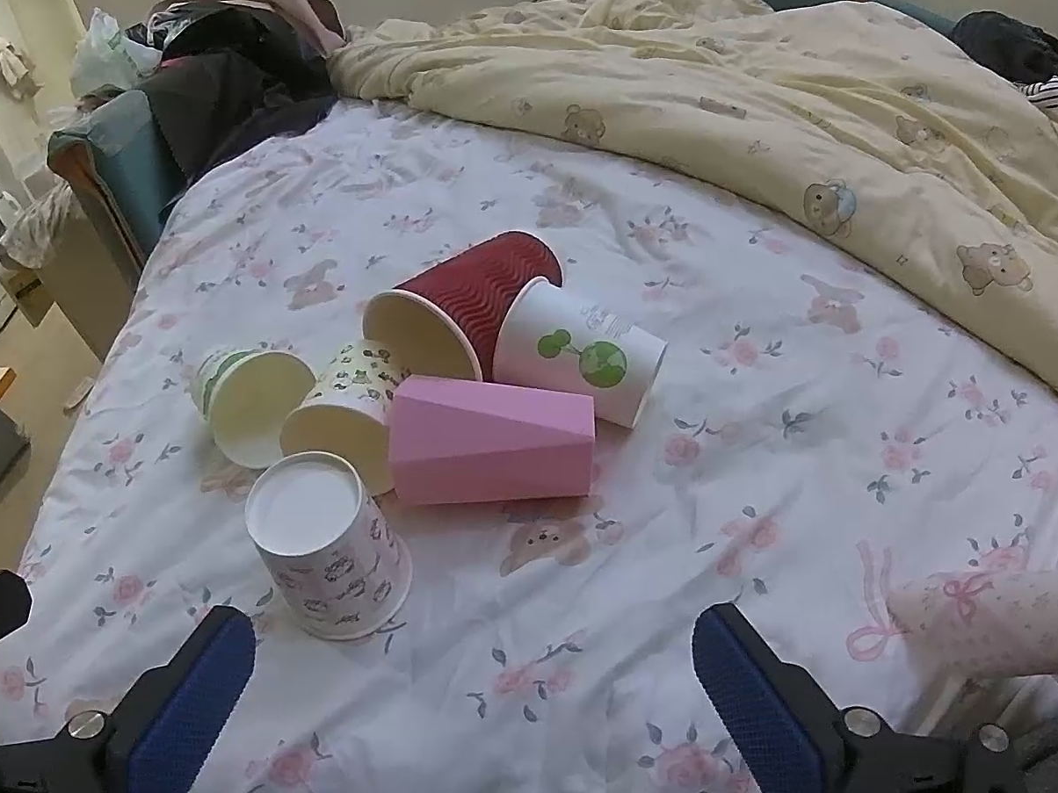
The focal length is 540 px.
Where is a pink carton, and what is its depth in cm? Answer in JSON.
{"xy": [467, 441], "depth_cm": 24.8}
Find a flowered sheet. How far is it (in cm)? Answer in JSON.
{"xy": [521, 774], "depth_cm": 18.7}
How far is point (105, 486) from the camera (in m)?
0.327
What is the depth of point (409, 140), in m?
0.630
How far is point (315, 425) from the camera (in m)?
0.267
